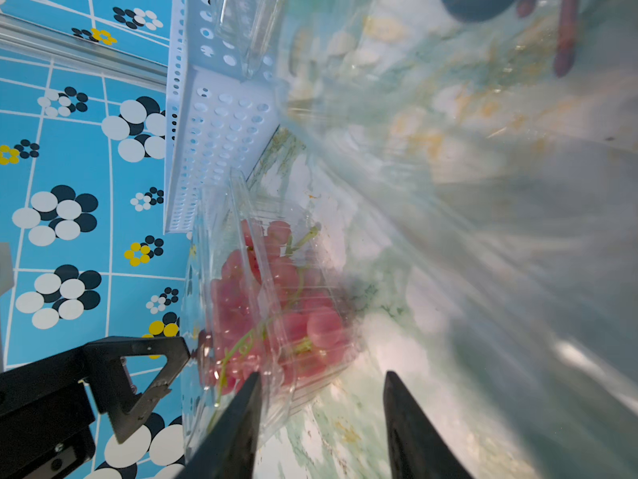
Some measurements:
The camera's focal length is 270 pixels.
The point at x=226, y=50 is farther from the camera than the point at x=508, y=458 by 0.101 metres.
The point at x=395, y=327 is at a depth of 0.126 metres.
From the point at x=564, y=113 to the point at x=337, y=210 it is 0.107 metres.
The estimated depth of the point at x=564, y=113 from the camera is 0.077 metres.
The point at x=337, y=210 has a depth from the camera of 0.166 metres.
Along the optical axis, the point at x=352, y=48 is offset behind the point at x=401, y=48 by 0.031 metres.
Going straight from the point at x=508, y=458 to the point at x=401, y=48 covers 0.158 metres.
